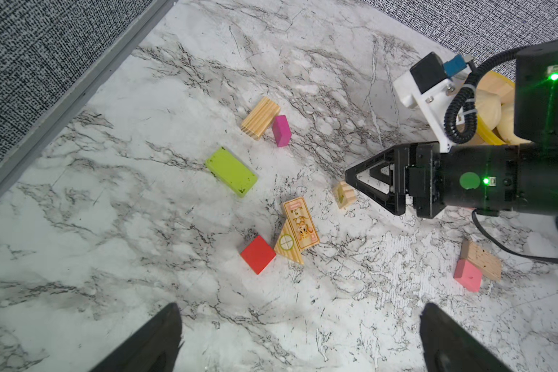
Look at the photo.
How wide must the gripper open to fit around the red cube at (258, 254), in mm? 31 millimeters or so.
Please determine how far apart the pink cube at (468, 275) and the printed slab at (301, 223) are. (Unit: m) Estimated: 0.251 meters.
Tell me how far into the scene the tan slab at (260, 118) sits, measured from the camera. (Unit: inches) The depth is 13.4 inches.
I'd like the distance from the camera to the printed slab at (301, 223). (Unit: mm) About 303 millimeters.
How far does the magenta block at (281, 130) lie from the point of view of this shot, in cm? 32.5 centimeters or so.
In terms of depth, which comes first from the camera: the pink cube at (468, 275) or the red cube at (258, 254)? The red cube.
